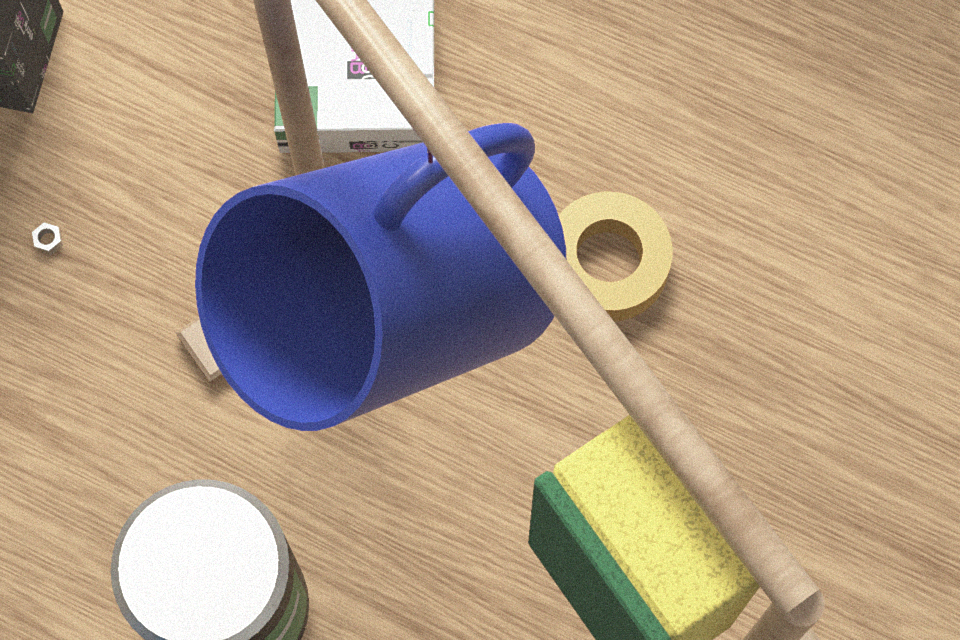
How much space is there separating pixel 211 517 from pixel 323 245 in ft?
0.54

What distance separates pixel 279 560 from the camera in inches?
33.47

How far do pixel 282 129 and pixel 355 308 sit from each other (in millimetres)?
261

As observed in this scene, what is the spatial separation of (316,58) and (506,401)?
19.2 centimetres

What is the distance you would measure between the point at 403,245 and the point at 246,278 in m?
0.08

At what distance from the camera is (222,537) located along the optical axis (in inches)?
33.57

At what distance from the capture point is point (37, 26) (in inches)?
39.61

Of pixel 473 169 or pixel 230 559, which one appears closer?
pixel 473 169

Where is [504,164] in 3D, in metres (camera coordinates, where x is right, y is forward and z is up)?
(0.008, 0.698, 0.053)

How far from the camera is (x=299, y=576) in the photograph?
906 mm

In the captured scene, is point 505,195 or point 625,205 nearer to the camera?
point 505,195

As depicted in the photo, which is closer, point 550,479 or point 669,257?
point 550,479

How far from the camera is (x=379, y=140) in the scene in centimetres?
100.7

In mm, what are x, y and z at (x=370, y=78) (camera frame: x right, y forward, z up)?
(-53, 1001, 118)

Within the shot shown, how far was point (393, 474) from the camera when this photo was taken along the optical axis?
97.3 cm

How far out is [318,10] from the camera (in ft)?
3.32

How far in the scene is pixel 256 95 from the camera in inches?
40.60
